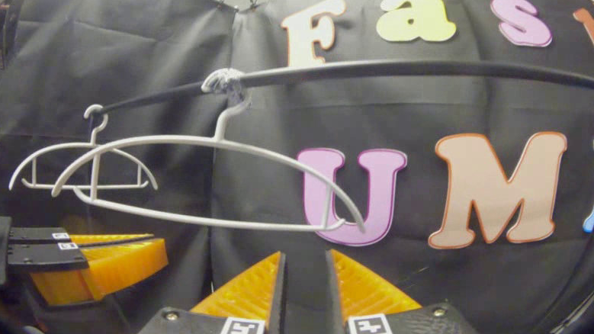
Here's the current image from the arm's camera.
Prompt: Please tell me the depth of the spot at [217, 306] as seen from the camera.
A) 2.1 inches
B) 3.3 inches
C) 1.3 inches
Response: B) 3.3 inches

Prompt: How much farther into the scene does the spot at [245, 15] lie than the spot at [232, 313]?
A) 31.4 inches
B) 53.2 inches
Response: A) 31.4 inches

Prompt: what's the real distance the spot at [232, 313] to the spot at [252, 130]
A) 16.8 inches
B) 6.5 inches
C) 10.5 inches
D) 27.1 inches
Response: D) 27.1 inches

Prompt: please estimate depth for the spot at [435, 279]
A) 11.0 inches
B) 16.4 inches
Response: B) 16.4 inches

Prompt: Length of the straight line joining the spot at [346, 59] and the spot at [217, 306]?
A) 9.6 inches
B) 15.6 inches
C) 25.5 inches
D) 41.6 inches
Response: C) 25.5 inches

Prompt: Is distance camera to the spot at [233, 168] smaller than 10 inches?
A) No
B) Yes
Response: A) No

